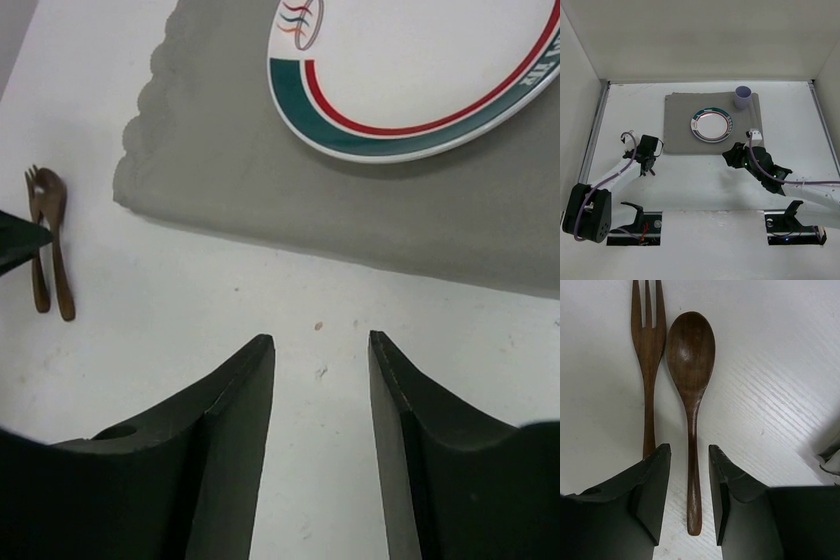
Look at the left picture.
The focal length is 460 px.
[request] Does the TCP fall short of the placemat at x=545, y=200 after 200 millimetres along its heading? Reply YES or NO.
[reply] NO
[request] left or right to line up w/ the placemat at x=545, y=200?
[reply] right
